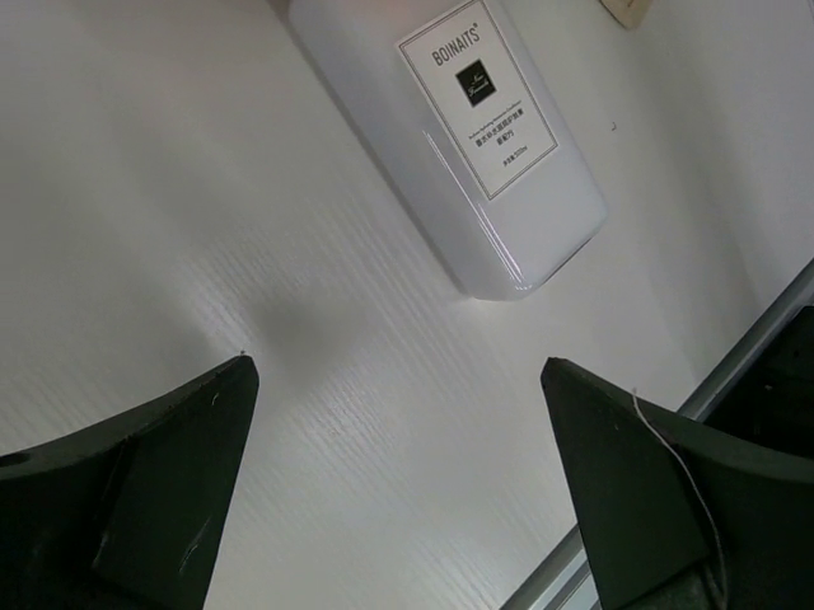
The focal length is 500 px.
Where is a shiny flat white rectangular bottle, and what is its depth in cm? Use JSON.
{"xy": [445, 141], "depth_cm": 20.7}
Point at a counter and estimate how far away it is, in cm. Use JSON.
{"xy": [154, 191], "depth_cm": 19.7}
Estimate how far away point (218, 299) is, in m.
0.209
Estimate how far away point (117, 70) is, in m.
0.190
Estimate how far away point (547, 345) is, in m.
0.284
